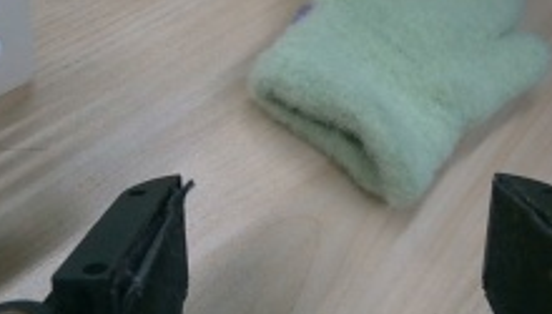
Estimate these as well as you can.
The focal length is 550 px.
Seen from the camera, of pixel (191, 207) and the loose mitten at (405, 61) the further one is the loose mitten at (405, 61).
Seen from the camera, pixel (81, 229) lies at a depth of 0.133m.
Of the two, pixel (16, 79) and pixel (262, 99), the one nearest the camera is pixel (16, 79).
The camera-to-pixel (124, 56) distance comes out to 0.161m.
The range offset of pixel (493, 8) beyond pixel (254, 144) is 0.031m.
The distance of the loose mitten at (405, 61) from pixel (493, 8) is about 0.045m.
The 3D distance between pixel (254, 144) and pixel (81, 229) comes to 0.053m.
